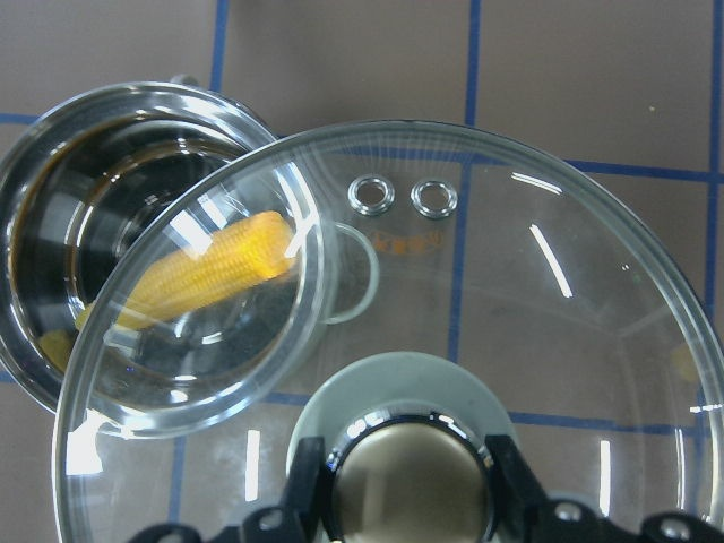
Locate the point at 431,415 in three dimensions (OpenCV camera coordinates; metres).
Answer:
(0.017, 0.041, 0.144)

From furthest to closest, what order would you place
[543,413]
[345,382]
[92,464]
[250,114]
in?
[543,413]
[250,114]
[92,464]
[345,382]

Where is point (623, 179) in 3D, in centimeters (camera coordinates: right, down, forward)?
(24.1, -8.4, 49.2)

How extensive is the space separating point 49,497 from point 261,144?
0.38 metres

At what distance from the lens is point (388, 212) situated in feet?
0.82

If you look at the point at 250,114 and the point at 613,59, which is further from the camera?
the point at 613,59

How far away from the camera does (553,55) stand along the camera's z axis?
1.627 feet

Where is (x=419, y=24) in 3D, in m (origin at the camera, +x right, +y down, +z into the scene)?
(0.048, -0.231, 0.494)

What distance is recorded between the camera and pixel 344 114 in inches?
19.29

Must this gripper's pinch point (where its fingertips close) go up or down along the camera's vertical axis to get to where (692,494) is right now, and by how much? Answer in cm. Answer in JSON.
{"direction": "down", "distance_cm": 2.8}

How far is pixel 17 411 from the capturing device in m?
0.48

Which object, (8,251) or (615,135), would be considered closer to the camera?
(8,251)

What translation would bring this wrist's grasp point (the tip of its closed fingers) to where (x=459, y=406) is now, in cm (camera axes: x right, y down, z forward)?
(1.7, -1.7, 0.2)

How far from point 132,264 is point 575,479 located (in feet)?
1.35

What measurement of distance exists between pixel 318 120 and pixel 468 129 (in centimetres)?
29.8

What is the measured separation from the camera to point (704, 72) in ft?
1.63

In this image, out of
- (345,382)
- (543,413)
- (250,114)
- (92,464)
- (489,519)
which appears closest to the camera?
(489,519)

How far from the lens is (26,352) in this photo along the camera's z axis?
35.4 centimetres

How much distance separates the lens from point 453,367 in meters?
0.17

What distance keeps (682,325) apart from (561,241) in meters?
0.06

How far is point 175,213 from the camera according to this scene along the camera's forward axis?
0.21 meters

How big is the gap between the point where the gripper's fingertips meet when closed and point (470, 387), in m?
0.03

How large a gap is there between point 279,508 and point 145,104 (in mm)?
335

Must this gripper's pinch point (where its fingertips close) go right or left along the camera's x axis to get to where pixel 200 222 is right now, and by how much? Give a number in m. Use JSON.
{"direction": "left", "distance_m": 0.081}

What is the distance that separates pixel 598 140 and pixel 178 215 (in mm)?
419

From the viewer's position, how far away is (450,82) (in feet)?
1.62
